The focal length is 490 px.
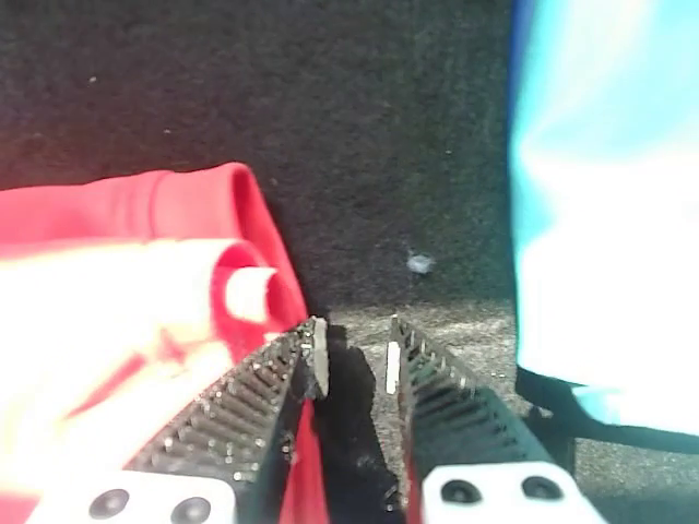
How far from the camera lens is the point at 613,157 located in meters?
0.111

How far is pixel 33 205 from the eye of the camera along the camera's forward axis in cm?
14.6

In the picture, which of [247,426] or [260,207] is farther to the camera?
[260,207]

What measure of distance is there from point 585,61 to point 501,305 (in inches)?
2.79

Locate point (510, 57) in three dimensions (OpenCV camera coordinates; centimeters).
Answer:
(4.6, -5.6, 14.0)

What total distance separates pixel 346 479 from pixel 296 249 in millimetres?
75

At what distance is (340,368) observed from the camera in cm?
15.5

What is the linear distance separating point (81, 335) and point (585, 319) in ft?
0.424

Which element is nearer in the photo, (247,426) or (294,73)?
(247,426)

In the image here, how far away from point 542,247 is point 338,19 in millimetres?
88

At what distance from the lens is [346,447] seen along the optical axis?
6.21 inches

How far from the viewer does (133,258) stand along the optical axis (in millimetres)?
137

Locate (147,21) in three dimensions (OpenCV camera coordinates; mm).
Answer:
(-58, -69, 147)

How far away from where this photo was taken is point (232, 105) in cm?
14.9

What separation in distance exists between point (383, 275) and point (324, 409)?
1.83 inches

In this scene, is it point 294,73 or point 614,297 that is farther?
point 294,73

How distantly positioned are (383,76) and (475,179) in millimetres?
41

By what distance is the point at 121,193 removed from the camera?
5.72 inches

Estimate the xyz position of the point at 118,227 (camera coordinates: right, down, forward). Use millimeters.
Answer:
(-65, -8, 144)

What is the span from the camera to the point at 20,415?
14.1cm

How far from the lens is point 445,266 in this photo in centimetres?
15.1
